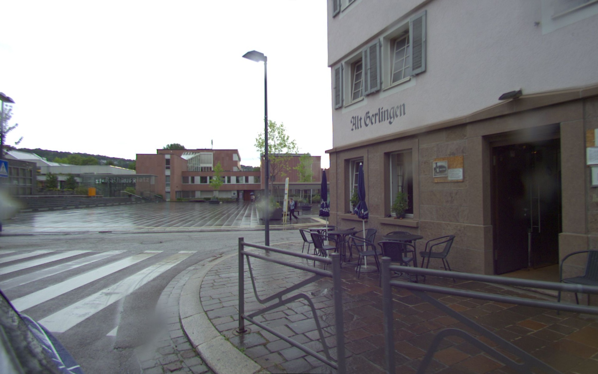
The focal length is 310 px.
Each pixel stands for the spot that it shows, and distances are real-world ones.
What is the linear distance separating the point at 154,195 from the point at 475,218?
65741 millimetres

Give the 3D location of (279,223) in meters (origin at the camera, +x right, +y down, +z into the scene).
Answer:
(-1.12, 2.70, 23.16)

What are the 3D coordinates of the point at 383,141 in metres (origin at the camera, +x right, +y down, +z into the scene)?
(2.02, -0.97, 7.03)

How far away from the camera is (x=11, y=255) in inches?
351

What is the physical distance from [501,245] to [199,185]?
7022 centimetres

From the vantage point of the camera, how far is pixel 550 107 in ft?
14.0

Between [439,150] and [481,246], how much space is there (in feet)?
6.05

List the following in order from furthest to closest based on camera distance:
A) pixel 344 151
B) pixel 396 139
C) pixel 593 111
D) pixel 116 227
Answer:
pixel 116 227 > pixel 344 151 > pixel 396 139 > pixel 593 111

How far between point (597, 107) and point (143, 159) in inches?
2692

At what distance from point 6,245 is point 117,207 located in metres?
32.3

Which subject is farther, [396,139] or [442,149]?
[396,139]

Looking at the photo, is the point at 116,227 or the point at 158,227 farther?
the point at 158,227

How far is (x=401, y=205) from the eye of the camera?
6.78m

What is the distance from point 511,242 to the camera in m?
5.31

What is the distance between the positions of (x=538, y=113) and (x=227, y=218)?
70.2m

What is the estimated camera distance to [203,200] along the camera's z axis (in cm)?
7110

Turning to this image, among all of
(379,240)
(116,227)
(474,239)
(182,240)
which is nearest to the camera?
(474,239)

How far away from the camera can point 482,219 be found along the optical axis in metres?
5.08

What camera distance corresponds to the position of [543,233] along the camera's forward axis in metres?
5.50

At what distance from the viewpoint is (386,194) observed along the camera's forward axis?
716 centimetres

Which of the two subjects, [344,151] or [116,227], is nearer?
[344,151]

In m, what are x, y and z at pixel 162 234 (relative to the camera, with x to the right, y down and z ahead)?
(-6.78, 2.43, 15.97)

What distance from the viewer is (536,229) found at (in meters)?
5.47
